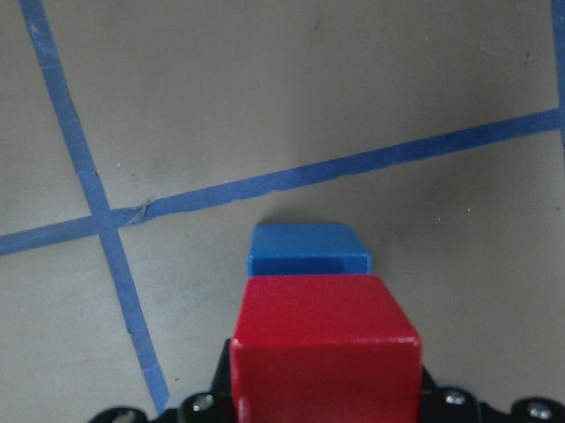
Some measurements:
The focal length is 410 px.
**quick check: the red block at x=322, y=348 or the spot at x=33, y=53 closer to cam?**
red block at x=322, y=348

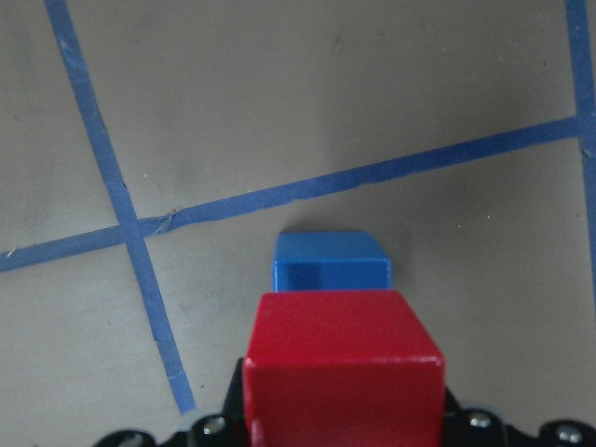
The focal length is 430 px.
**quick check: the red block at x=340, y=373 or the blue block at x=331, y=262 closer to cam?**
red block

